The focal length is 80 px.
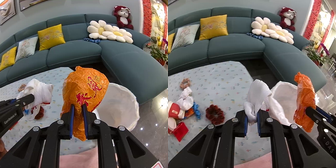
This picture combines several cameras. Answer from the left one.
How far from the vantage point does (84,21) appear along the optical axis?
1.160 m

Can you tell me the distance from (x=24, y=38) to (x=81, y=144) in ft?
5.695

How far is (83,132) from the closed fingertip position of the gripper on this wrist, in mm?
40

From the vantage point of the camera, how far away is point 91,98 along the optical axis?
0.128 meters

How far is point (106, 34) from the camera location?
1109 millimetres

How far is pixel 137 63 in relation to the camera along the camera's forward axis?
0.608 meters

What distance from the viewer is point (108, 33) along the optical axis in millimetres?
1105

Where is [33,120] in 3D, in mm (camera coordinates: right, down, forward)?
(-236, 171, 297)

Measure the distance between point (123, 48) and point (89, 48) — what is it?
1.367 ft

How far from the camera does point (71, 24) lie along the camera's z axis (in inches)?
44.85

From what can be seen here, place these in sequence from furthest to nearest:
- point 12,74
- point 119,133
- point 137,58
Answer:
1. point 12,74
2. point 137,58
3. point 119,133

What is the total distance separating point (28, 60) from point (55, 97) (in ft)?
2.871

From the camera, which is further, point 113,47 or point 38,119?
point 113,47

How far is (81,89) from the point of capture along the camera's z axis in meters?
0.121

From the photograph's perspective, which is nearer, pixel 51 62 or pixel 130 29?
pixel 51 62

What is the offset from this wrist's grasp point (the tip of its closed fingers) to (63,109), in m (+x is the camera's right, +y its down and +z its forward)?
(-0.027, 0.003, 0.002)

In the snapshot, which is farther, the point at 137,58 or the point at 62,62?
the point at 62,62

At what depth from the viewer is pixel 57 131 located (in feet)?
0.195

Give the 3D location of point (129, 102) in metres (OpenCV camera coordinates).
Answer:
(0.231, 0.090, 0.347)

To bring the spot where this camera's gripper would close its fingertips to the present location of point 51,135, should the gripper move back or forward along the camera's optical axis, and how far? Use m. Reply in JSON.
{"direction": "back", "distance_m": 0.075}

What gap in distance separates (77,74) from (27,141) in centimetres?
12.1

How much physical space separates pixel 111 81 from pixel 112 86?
687 millimetres

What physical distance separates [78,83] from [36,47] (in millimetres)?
1378

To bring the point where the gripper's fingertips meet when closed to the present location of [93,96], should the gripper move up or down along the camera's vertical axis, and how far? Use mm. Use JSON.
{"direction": "up", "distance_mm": 22}

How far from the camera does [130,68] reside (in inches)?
22.85

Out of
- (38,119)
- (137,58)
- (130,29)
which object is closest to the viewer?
(38,119)

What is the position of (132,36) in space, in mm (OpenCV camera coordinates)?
(872, -832, 1040)
